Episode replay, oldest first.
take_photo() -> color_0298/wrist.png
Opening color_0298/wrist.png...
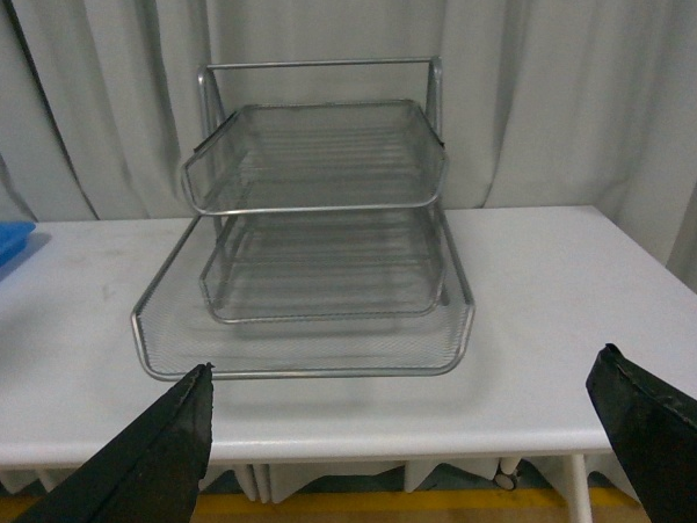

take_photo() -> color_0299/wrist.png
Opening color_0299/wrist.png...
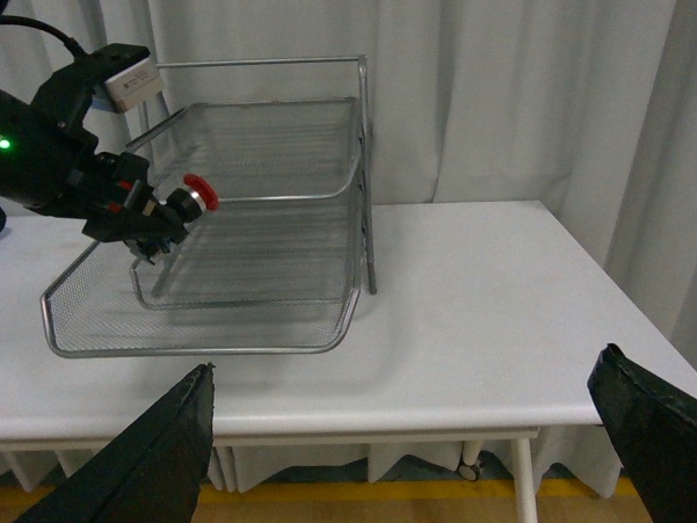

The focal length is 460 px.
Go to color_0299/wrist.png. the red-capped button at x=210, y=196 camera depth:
38.0 cm
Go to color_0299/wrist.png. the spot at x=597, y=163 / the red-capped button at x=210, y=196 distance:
58.0 cm
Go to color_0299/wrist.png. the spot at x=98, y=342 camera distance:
37.3 cm
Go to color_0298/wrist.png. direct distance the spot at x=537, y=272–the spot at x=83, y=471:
61.4 cm
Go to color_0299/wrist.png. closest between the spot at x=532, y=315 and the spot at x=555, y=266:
the spot at x=532, y=315
